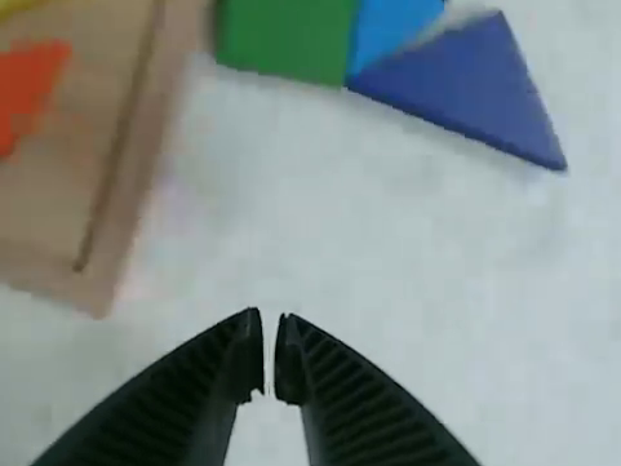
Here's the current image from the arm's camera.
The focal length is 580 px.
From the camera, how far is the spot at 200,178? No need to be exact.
Maybe 7 in.
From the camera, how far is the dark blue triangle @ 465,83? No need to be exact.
Maybe 7 in.
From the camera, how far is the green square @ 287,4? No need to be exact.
Maybe 7 in.
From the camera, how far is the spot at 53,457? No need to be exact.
Maybe 3 in.
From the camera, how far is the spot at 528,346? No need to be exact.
Maybe 8 in.
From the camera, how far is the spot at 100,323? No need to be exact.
Maybe 7 in.
